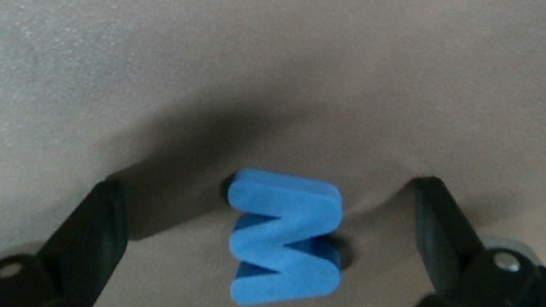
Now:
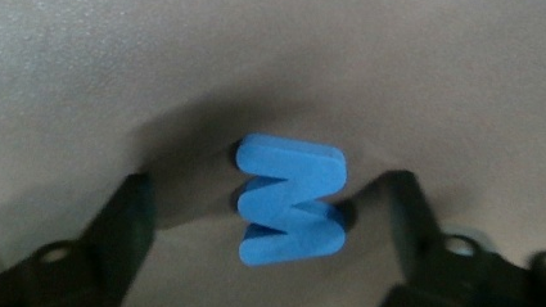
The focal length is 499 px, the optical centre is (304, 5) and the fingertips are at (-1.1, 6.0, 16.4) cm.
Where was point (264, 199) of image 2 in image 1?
[255, 238]
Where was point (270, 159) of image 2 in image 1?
[262, 197]
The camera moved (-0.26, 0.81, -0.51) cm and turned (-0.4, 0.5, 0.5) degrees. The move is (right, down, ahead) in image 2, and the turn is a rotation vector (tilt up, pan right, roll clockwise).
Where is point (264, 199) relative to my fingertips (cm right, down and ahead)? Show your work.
Match in image 1: (255, 238)
Lens distortion: small
Corrected for the turn = (255, 238) rotated by (0.4, -0.5, -0.5) degrees = (253, 234)
Disparity in y = 234 − 199 = 35 px
Pixels from centre = 234 − 5 = 229 px
Depth = (focal length × move down − pixels from centre × move ahead) ÷ disparity = (499 × 0.81 − 229 × (-0.51)) ÷ 35 = (404.19 − (-116.79)) ÷ 35 = 520.98 ÷ 35 = 14.9 cm
Right of the camera = (x − centre x) × depth ÷ focal length = (264 − 304) × 14.9 ÷ 499 = -1.2 cm
Down from the camera = (y − centre y) × depth ÷ focal length = (199 − 5) × 14.9 ÷ 499 = 5.8 cm
Offset = (right, down, depth) − fingertips = (-1.2, 5.8, 14.9) − (-1.1, 6.0, 16.4) = (-0.1, -0.2, -1.5) cm
Between the fingers? yes
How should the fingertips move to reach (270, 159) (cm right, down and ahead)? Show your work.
Match in image 1: (262, 197)
Lens distortion: small
Corrected for the turn = (262, 197) rotated by (0.4, -0.5, -0.5) degrees = (259, 194)
Disparity in y = 194 − 159 = 35 px
Pixels from centre = 194 − 5 = 189 px
Depth = (focal length × move down − pixels from centre × move ahead) ÷ disparity = (499 × 0.81 − 189 × (-0.51)) ÷ 35 = (404.19 − (-96.39)) ÷ 35 = 500.58 ÷ 35 = 14.3 cm
Right of the camera = (x − centre x) × depth ÷ focal length = (270 − 304) × 14.3 ÷ 499 = -1.0 cm
Down from the camera = (y − centre y) × depth ÷ focal length = (159 − 5) × 14.3 ÷ 499 = 4.4 cm
Offset = (right, down, depth) − fingertips = (-1.0, 4.4, 14.3) − (-1.1, 6.0, 16.4) = (0.1, -1.6, -2.1) cm
Between the fingers? maybe
